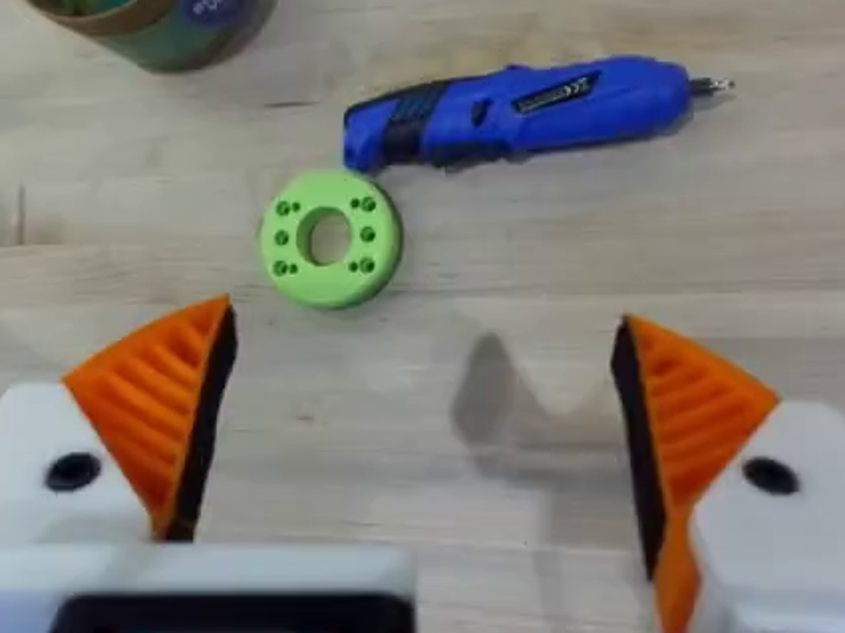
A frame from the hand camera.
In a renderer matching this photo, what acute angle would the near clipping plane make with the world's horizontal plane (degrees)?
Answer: 14 deg
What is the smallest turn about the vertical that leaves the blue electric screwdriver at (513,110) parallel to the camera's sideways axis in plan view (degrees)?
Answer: 3 deg
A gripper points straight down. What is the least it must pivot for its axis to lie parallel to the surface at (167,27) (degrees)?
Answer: 6 deg
